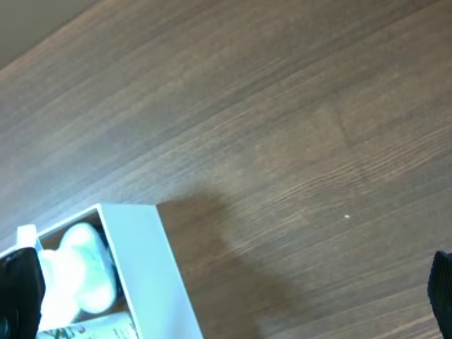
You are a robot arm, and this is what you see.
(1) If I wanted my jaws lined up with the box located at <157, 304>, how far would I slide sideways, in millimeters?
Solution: left by 84 mm
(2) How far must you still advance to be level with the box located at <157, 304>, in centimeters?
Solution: 19.5 cm
